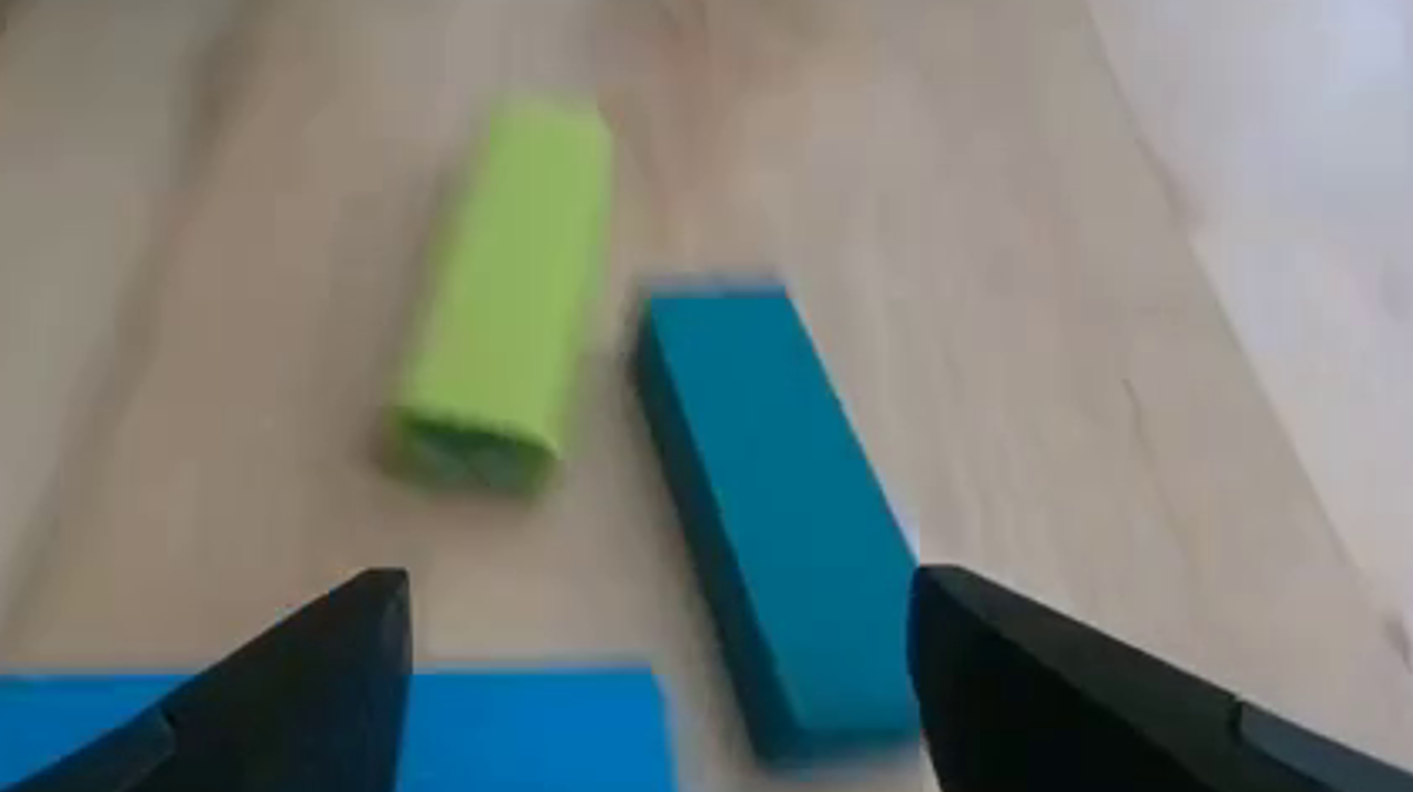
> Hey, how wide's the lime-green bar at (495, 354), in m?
0.023
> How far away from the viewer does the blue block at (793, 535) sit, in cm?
14.2
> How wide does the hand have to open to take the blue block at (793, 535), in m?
0.027
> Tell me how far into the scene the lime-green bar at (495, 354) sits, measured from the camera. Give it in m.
0.155
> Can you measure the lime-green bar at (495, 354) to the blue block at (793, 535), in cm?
4.8
